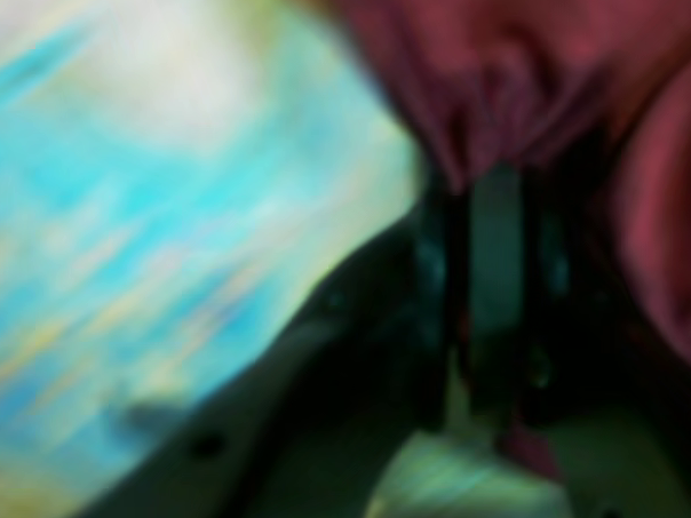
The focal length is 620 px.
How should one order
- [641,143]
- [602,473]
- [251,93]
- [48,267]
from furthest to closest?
[48,267] > [251,93] > [641,143] > [602,473]

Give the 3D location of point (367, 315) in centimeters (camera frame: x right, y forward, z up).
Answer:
(0.3, 8.3, -0.7)

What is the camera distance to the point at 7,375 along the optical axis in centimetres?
16.6

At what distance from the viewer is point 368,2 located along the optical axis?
0.10m

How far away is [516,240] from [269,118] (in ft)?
0.18

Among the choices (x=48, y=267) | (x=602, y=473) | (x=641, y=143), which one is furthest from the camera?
(x=48, y=267)

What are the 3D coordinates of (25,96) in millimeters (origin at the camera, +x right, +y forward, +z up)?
(-59, 135, 31)

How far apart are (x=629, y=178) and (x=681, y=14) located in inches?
1.06

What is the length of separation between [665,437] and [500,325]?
0.110ft

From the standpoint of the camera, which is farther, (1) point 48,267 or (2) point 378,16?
(1) point 48,267

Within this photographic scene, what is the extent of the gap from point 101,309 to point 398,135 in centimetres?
7.9

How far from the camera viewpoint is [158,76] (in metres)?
0.12

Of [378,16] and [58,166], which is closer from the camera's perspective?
[378,16]

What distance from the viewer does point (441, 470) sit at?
13.8cm

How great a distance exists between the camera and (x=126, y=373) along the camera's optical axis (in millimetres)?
154

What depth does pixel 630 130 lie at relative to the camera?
3.72 inches

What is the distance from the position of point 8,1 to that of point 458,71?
0.278 feet

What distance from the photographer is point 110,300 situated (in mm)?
148

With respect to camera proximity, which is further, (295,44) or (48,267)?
(48,267)

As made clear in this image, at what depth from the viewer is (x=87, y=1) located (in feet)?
0.41

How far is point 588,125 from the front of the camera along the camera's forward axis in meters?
0.10

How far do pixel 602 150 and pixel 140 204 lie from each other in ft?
0.30

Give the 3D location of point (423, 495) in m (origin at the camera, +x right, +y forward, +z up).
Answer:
(0.018, 0.142, -0.054)
